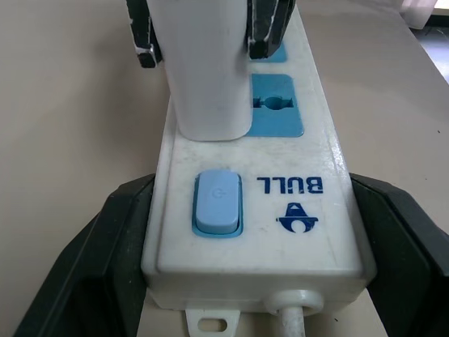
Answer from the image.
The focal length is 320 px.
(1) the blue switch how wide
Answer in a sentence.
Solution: It's about 0.012 m across.
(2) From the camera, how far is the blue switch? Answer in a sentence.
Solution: It's 0.084 m away.
